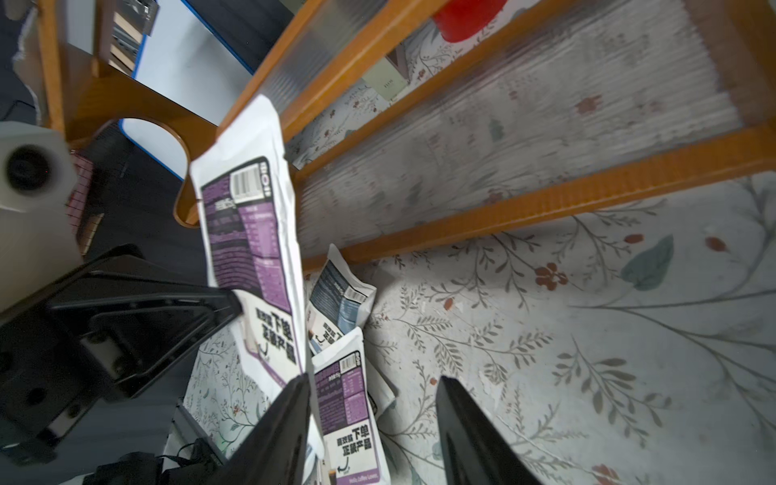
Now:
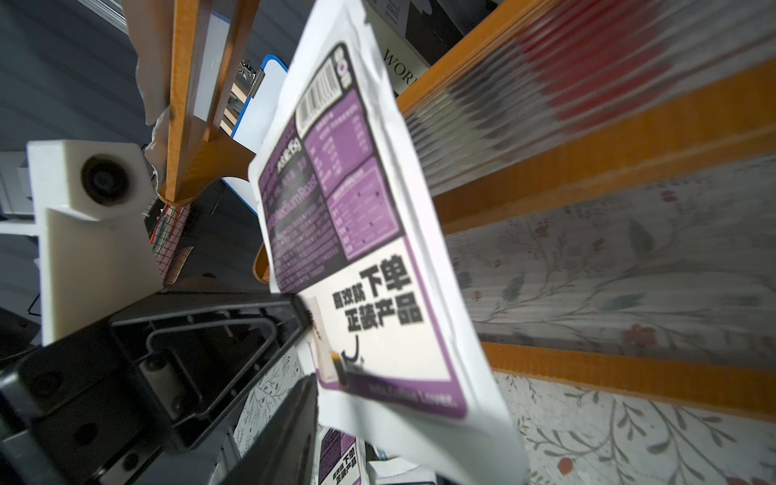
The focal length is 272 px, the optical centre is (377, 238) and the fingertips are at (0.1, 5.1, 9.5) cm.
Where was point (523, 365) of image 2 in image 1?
[418, 239]
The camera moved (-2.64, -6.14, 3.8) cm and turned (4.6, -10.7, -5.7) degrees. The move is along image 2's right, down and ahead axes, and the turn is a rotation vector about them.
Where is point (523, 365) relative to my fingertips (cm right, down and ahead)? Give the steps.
Same point in image 1: (418, 239)
Lens distortion: small, but non-square pixels can throw off triangulation
Depth ≈ 20.4 cm
Right of the camera ≈ 11.0 cm
Down from the camera ≈ 8.9 cm
Offset = (right, down, depth) − fingertips = (11.0, 8.9, 20.4) − (0.1, 5.1, 9.5) = (10.9, 3.8, 10.9) cm
Between the fingers? no
